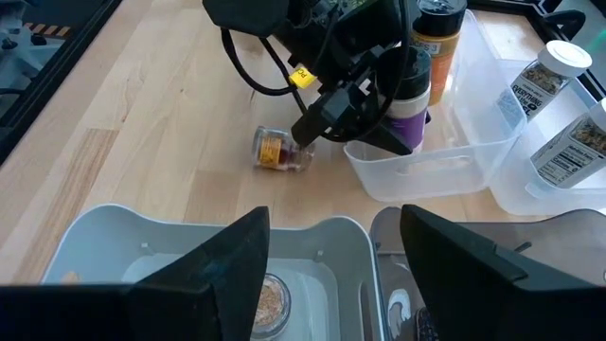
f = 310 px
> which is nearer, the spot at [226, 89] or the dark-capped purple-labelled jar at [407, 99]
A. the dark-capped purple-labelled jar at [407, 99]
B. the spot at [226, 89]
A.
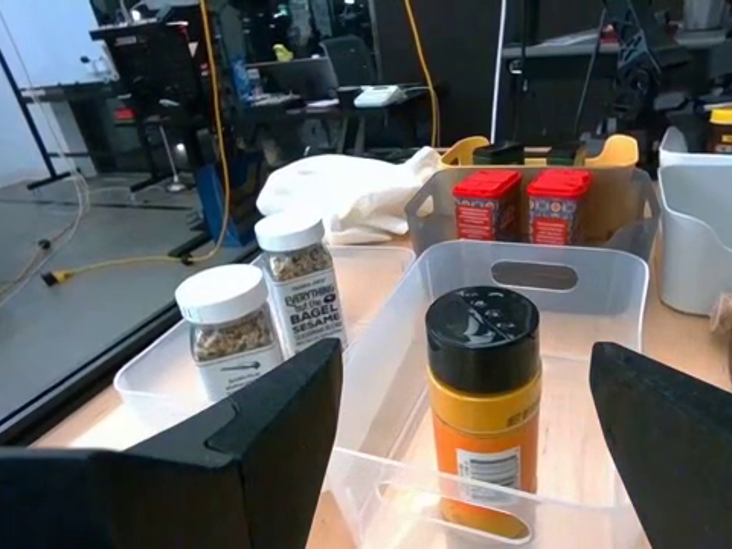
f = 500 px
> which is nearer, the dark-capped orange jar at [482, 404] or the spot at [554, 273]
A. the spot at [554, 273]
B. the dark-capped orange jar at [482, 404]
B.
